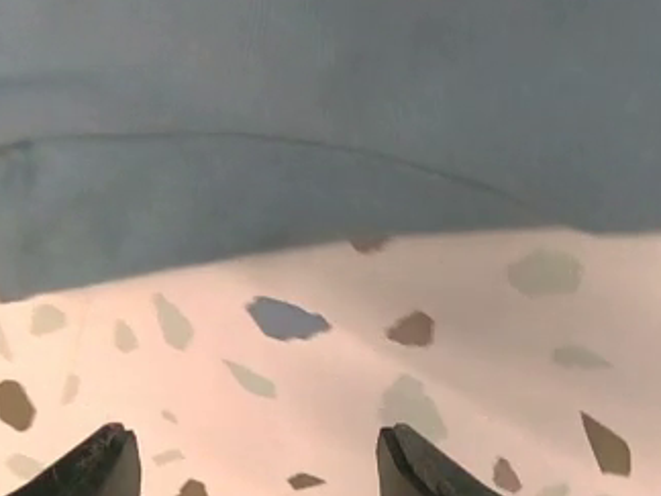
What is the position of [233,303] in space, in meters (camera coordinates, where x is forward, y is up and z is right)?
(0.191, -0.013, -0.023)

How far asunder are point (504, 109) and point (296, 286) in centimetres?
6.0

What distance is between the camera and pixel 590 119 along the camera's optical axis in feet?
0.500

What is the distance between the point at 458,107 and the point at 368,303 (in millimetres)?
48

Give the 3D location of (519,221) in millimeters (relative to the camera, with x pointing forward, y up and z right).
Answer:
(164, 5, 37)

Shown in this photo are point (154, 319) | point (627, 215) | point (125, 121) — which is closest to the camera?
point (627, 215)

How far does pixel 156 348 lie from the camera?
203 mm

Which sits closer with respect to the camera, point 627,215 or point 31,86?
point 627,215

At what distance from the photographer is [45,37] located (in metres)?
0.175

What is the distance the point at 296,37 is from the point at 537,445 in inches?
4.10

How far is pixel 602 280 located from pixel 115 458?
10.2cm

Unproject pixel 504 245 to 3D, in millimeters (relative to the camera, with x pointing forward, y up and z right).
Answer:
(167, 0, 35)

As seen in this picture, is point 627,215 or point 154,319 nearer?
point 627,215

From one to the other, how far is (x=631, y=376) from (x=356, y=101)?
0.081 m

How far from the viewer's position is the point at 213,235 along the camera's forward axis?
184 mm

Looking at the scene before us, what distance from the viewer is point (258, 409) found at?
0.203m

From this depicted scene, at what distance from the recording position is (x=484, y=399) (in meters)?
0.183

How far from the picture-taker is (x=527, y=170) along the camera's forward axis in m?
0.159

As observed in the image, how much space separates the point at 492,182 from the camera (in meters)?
0.162

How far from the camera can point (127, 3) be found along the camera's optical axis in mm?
167

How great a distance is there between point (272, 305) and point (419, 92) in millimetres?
60

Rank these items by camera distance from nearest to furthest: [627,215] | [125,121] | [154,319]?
[627,215]
[125,121]
[154,319]

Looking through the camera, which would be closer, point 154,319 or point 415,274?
point 415,274
